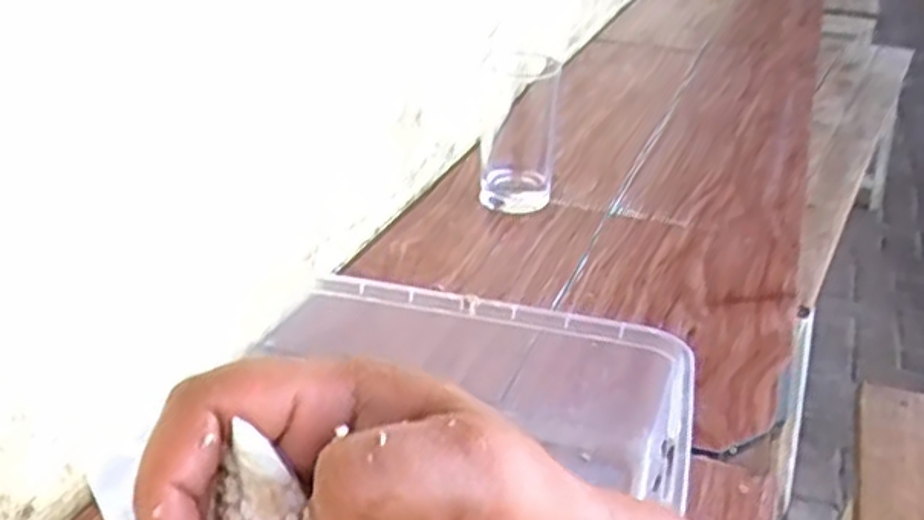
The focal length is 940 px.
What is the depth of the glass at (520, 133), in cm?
78.7
